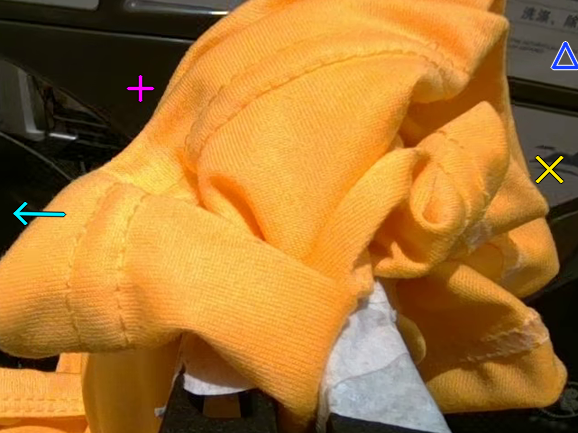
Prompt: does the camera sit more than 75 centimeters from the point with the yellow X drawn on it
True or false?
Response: false

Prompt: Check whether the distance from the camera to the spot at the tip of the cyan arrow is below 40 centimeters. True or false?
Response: false

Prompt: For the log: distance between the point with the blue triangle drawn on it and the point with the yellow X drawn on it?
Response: approximately 8.5 centimeters

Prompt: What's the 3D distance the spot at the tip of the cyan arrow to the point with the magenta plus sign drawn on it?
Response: approximately 18.4 centimeters

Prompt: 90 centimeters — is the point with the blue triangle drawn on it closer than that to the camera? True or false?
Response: true

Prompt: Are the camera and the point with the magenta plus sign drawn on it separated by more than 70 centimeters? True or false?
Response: false

